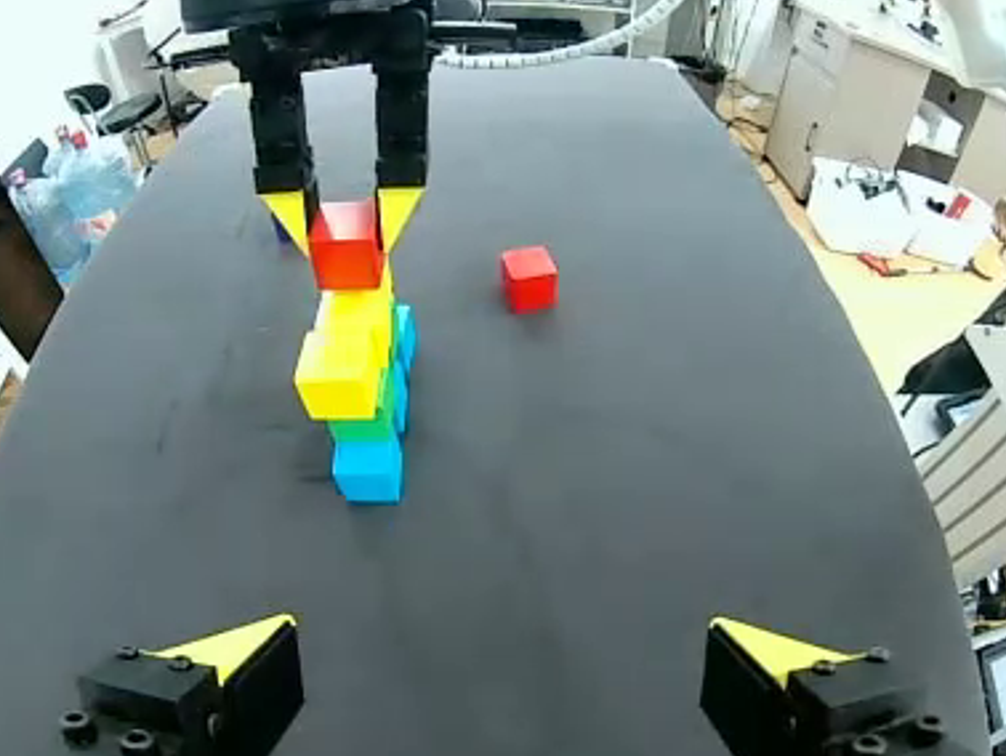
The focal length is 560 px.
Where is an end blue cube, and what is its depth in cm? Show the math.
Pixel: (363, 464)
Edges: (334, 471), (400, 471)
Span in the image = 400 - 334 = 66 px
Real span ≈ 3.4 cm
Depth = focal length * real span / span in the image = 560 * 3.4 / 66 = 28.8 cm
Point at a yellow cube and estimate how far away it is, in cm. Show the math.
Pixel: (334, 368)
Edges: (339, 334), (339, 419)
Span in the image = 419 - 334 = 85 px
Real span ≈ 3.9 cm
Depth = focal length * real span / span in the image = 560 * 3.9 / 85 = 25.7 cm
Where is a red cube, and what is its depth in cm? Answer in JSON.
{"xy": [347, 251], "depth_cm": 24.0}
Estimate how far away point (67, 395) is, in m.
0.343
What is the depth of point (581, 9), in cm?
221.7
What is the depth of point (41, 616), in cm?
24.6
